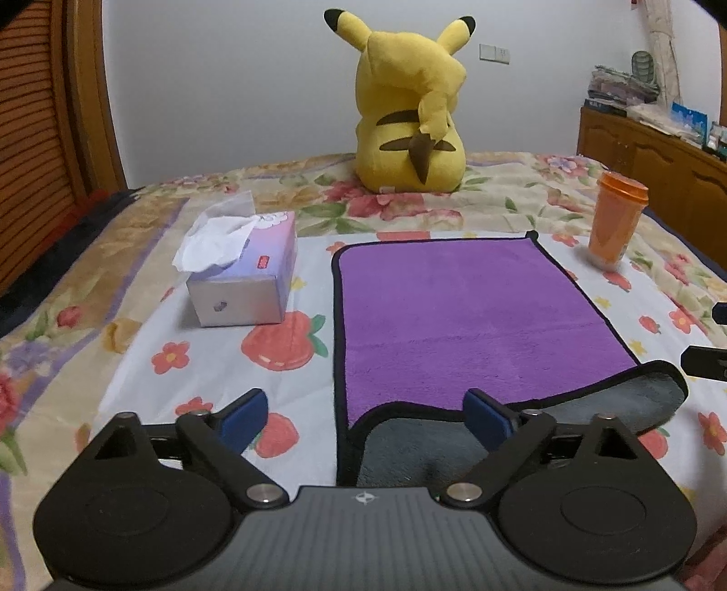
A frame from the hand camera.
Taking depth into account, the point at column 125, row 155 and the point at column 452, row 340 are 1.9 m apart.
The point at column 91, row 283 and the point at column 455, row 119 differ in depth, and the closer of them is the point at column 91, row 283.
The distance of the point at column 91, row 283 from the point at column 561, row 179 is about 1.1 m.
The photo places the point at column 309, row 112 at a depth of 1.4 m.
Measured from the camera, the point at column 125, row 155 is 1.3 m away.
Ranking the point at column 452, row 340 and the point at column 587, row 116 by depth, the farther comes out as the point at column 587, row 116.
